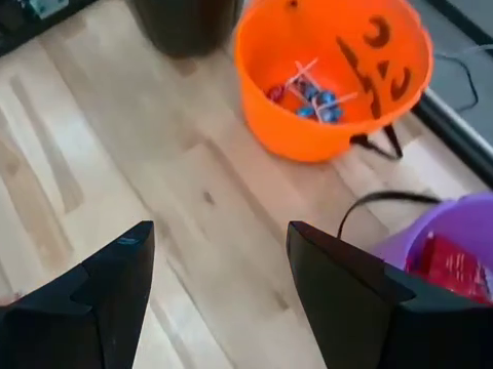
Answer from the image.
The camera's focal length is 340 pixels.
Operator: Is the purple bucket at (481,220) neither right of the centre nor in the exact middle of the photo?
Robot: no
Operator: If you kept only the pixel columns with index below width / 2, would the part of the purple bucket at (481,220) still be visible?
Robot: no
